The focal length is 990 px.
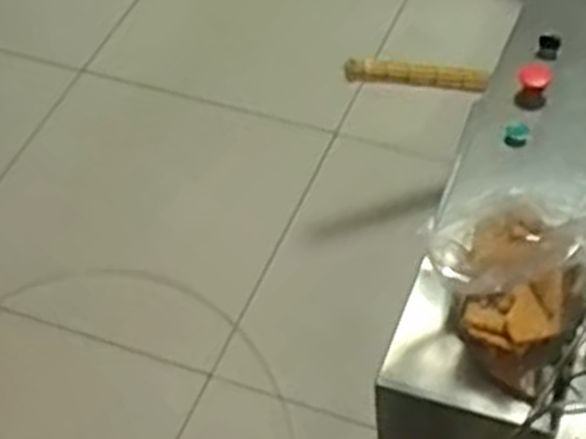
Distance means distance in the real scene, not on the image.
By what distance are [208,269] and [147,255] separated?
0.130 meters

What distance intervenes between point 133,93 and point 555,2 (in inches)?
39.72

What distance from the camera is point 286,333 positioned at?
1713 mm

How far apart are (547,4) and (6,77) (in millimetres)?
1184

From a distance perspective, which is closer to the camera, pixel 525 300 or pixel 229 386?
pixel 525 300

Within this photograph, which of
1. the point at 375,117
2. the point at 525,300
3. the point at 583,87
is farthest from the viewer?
the point at 375,117

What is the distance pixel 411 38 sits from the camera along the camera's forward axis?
2125 millimetres

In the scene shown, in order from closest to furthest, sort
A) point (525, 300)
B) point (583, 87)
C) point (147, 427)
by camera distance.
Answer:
point (525, 300), point (583, 87), point (147, 427)

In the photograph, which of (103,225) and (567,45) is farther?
(103,225)

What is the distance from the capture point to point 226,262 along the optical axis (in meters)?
2.139

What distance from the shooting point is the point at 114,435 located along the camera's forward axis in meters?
1.584

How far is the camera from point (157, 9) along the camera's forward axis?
2.162m

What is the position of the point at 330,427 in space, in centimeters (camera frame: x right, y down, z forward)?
(6.2, 34.6, 163.8)

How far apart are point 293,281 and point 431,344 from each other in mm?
785

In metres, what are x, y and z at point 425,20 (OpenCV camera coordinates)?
(0.285, -0.428, 2.120)

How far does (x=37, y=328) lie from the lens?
1.699 meters

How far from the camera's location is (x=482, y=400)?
0.911m

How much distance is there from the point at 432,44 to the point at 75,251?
2.838 feet

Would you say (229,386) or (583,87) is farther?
(229,386)

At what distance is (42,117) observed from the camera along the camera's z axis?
1957 millimetres

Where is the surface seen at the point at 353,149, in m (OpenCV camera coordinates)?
(0.117, -0.134, 1.889)

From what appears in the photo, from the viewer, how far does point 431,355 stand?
95.1cm

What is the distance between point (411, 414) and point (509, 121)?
1.207 ft
